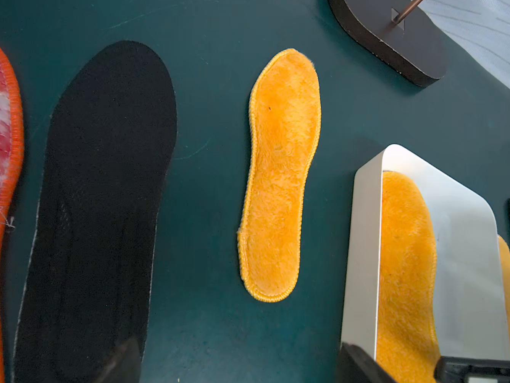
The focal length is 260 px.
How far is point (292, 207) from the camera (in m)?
0.225
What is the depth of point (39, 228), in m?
0.150
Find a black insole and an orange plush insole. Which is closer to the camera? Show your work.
Black insole: pixel (112, 131), depth: about 17.8 cm
Orange plush insole: pixel (286, 93), depth: about 24.9 cm
Compare the depths: 17.8 < 24.9
Answer: black insole
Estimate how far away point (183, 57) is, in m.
0.221
